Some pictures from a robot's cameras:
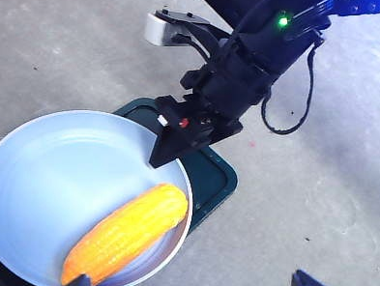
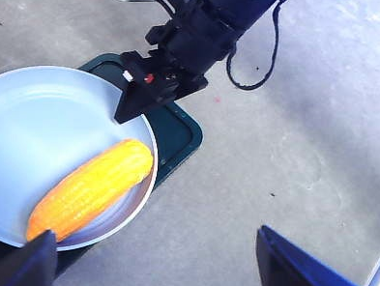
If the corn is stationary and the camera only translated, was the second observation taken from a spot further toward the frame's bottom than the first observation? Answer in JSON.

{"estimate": "yes"}

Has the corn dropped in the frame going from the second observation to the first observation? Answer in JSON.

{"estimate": "yes"}

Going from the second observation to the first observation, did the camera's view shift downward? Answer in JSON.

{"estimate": "no"}

